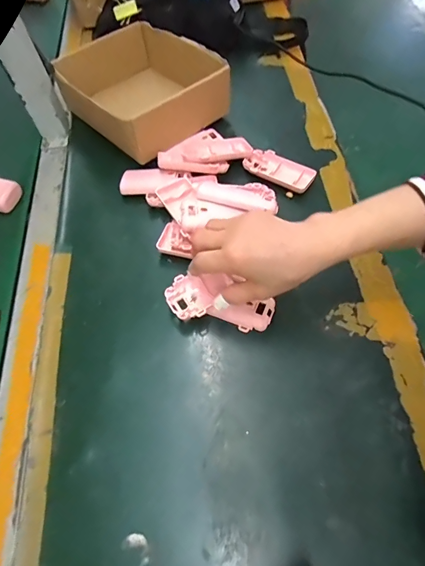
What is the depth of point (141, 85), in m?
0.52
